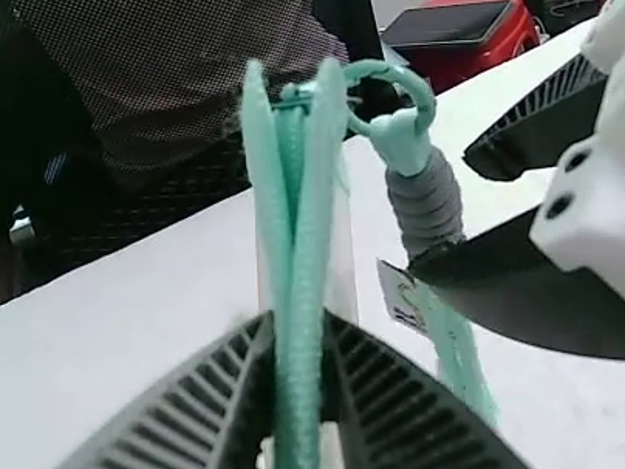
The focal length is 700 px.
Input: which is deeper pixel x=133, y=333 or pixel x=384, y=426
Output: pixel x=133, y=333
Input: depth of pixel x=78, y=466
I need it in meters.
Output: 0.092 m
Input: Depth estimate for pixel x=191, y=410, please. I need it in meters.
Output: 0.102 m
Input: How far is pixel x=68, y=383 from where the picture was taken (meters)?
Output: 0.456 m
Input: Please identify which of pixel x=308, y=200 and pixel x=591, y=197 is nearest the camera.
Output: pixel x=591, y=197
